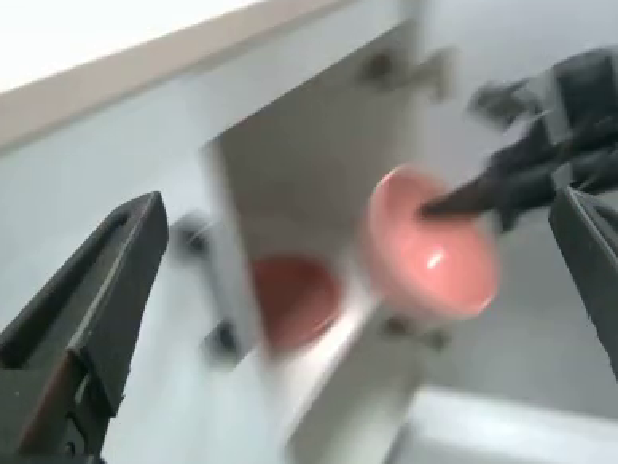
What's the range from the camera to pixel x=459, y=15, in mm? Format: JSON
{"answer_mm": 555}
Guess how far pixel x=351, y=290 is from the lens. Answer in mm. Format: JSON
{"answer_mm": 642}
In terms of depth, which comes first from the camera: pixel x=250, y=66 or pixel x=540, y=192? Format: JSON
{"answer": "pixel x=250, y=66"}
